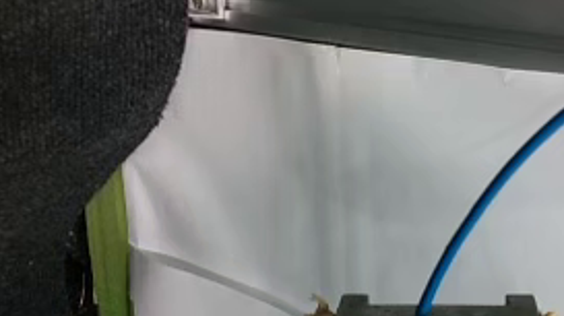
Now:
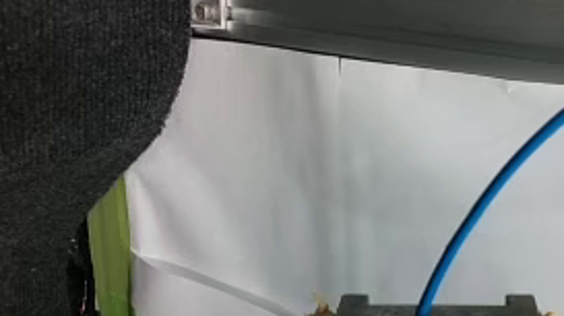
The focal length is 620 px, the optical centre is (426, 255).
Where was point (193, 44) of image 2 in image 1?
[190, 34]
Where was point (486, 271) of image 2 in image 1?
[486, 263]
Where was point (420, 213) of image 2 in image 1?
[419, 205]
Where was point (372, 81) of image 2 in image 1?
[371, 71]
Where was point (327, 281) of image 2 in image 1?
[326, 277]
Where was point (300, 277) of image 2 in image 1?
[299, 270]
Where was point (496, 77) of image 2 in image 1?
[496, 66]
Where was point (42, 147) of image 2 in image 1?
[38, 138]
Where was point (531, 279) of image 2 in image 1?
[533, 273]
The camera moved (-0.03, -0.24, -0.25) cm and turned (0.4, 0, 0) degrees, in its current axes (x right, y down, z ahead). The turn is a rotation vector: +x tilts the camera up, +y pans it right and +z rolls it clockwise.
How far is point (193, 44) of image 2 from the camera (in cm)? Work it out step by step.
Same point in image 1: (190, 34)
Lens distortion: small
Corrected for the turn = (190, 34) rotated by (-0.4, 0, 0) degrees = (191, 39)
Shift in y = 39 - 44 = -5 px, too small to triangulate
Depth by eye ≈ 40.1 cm
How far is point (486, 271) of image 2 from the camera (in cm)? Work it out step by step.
Same point in image 1: (486, 263)
Lens distortion: small
Corrected for the turn = (486, 263) rotated by (-0.4, 0, 0) degrees = (486, 267)
Shift in y = 267 - 271 = -4 px, too small to triangulate
Depth by eye ≈ 35.2 cm
